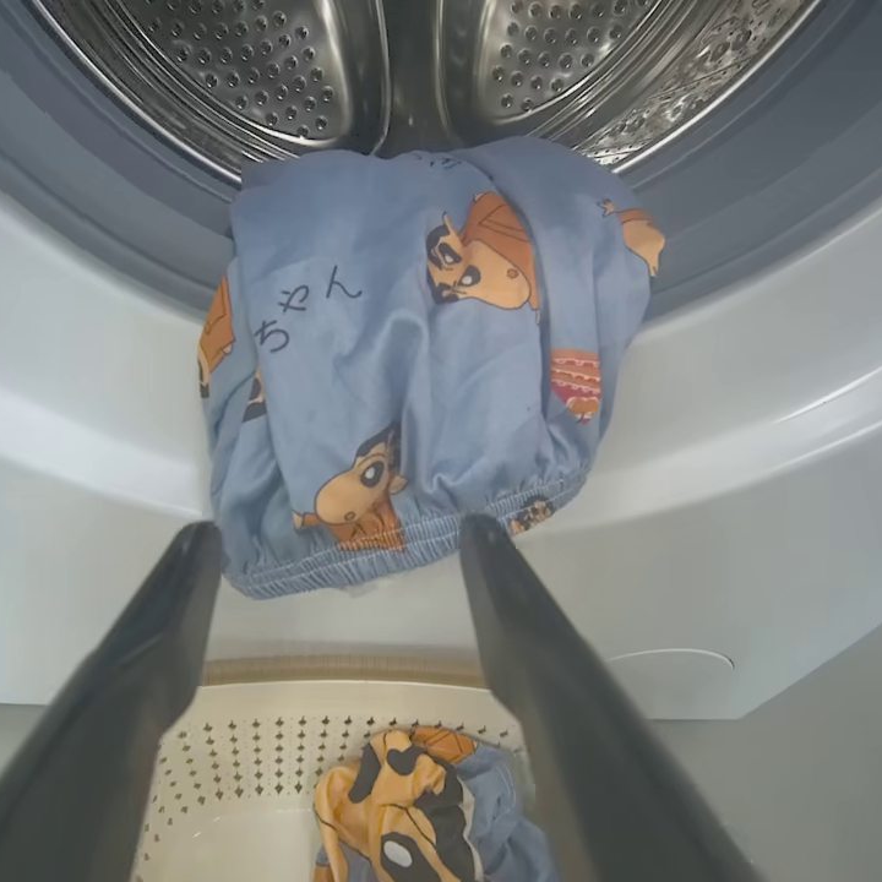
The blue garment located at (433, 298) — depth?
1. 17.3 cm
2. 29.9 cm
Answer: 1. 17.3 cm
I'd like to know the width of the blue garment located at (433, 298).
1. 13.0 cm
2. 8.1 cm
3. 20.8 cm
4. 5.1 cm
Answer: 1. 13.0 cm
